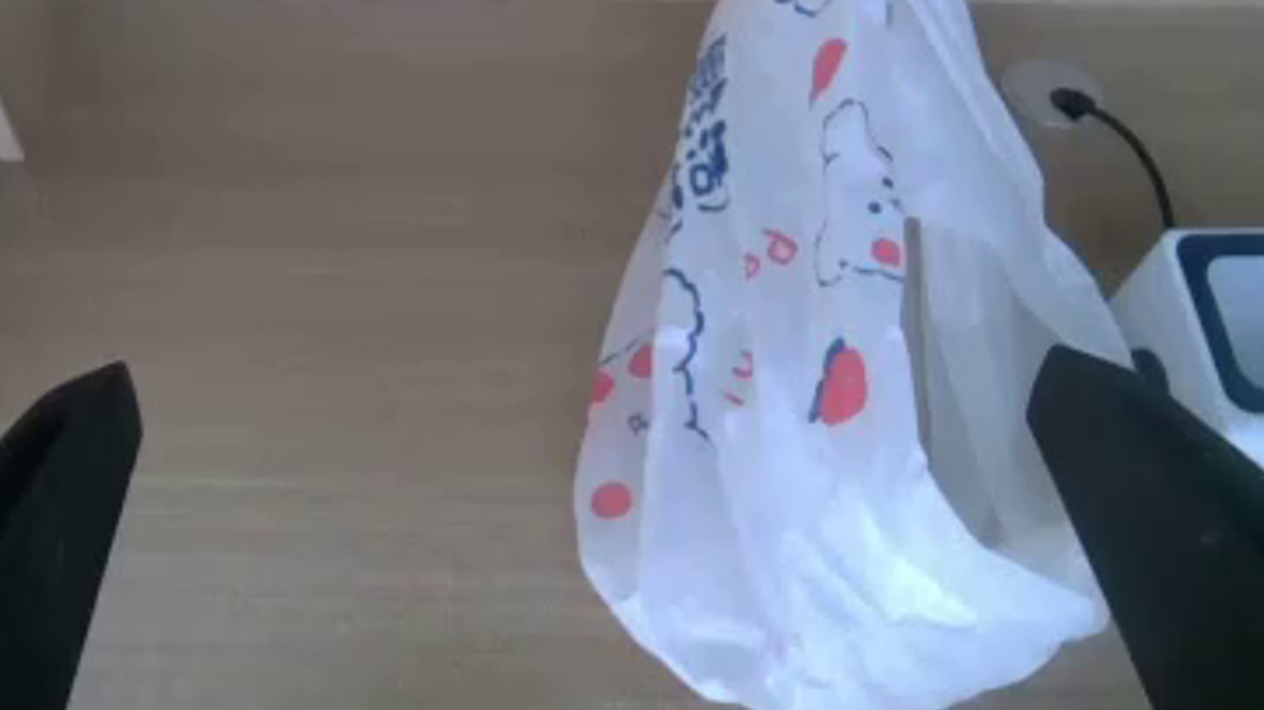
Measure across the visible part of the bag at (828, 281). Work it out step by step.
Real size ≈ 20.8 cm
Edge pixels: (628, 268), (1100, 299)
Size in the image = √((1100 - 628)² + (299 - 268)²) = 473 px
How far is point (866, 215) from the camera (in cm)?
40.3
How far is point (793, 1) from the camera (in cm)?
48.5
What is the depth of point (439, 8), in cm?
69.5
